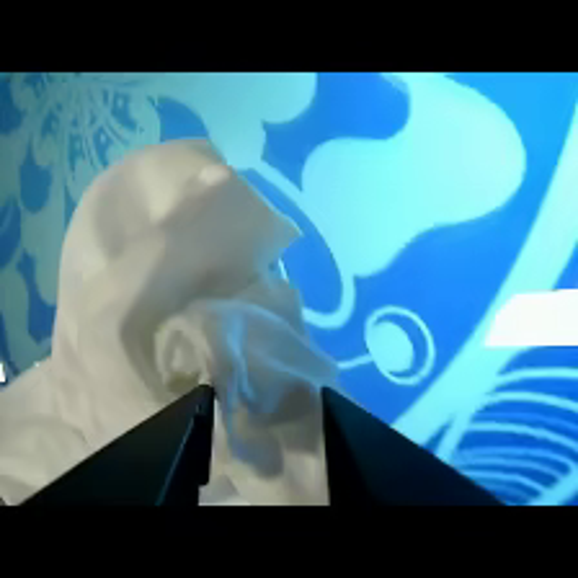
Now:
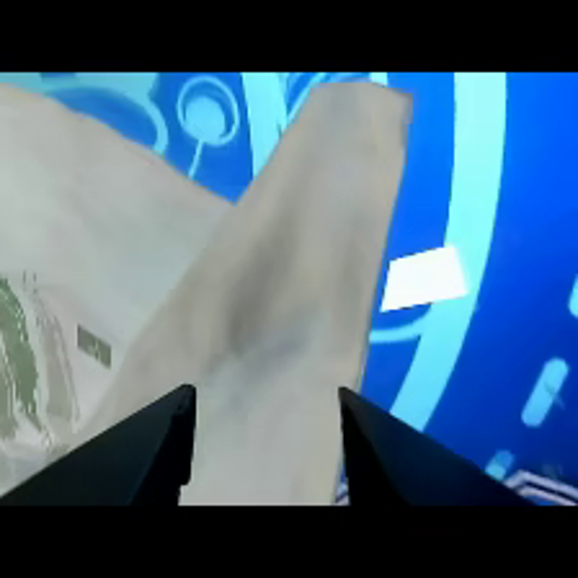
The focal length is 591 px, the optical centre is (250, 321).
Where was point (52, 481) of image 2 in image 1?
on the gripper
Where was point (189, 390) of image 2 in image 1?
on the gripper
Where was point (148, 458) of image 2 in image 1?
on the gripper
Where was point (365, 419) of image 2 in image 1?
on the gripper
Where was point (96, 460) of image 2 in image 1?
on the gripper
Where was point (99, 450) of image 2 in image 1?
on the gripper
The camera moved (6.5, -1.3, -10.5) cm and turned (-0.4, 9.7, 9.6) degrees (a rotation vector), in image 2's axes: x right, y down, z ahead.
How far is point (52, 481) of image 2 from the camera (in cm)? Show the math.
Match in image 1: it moves with the camera, so can't triangulate
Estimated depth ≈ 10.9 cm
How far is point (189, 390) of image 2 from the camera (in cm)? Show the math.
Match in image 1: it moves with the camera, so can't triangulate
Estimated depth ≈ 16.2 cm
